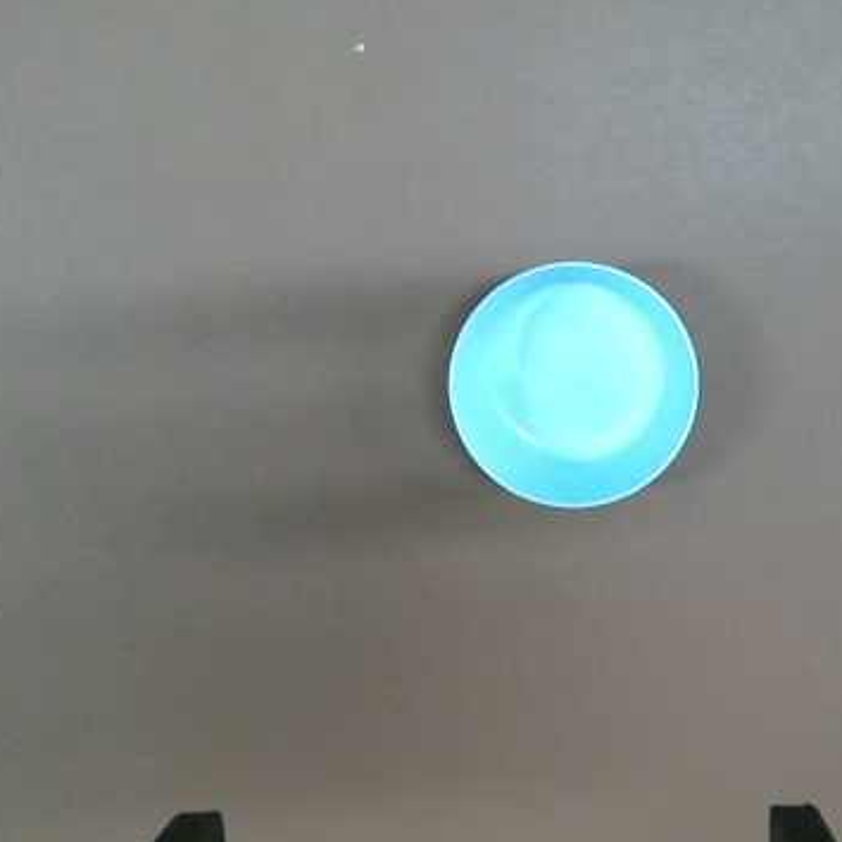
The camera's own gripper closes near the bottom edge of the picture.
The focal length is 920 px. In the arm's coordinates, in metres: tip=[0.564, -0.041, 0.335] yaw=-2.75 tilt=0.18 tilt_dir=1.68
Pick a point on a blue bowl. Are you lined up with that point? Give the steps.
Blue bowl: at (576, 384)
Where the gripper would land: (564, 416)
Gap right in the image ≈ 0.007 m
Gap up in the image ≈ 0.017 m
Image right, in the arm's axes = (cos(yaw), sin(yaw)) = (cos(-2.75), sin(-2.75)) = (-0.924, -0.382)
Image up, in the arm's axes = (-sin(yaw), cos(yaw)) = (0.382, -0.924)
Move = gap right × image right + gap up × image up = 0.007 × (-0.924, -0.382) + 0.017 × (0.382, -0.924) = (0.000, -0.018) m
Target = tip + move = (0.564, -0.041) + (0.000, -0.018) = (0.564, -0.059) m
Distance to move = √(0.000² + (-0.018)²) = 0.018 m
Lined up (within 0.02 m)? 0.018 < 0.02, so yes
